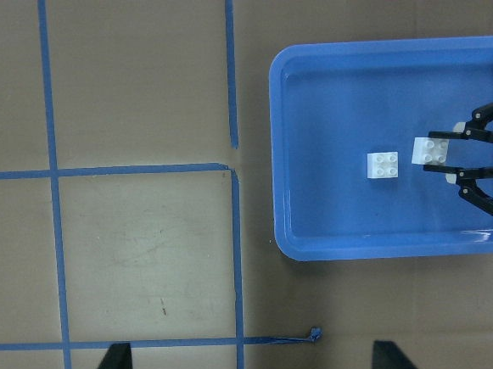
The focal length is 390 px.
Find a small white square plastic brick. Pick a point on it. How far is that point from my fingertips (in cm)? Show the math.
Where the fingertips would meet: pixel (254, 346), depth ≈ 16.0 cm
Small white square plastic brick: pixel (383, 164), depth ≈ 49.5 cm
Ahead = object depth − fingertip depth = 49.5 − 16.0 = 33.5 cm
Right of the fingertips ≈ 18.8 cm
Down from the fingertips ≈ -10.8 cm
Distance = √(ahead² + right² + down²) = √(33.5² + 18.8² + (-10.8)²) = 39.9 cm
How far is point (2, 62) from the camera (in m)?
0.513
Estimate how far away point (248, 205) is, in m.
0.525
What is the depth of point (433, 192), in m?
0.519
